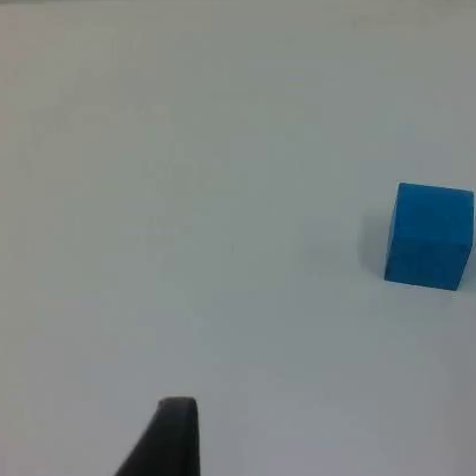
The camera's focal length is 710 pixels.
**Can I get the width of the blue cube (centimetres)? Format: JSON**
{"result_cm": 5.0}

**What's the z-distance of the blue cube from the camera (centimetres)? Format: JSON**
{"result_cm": 45.1}

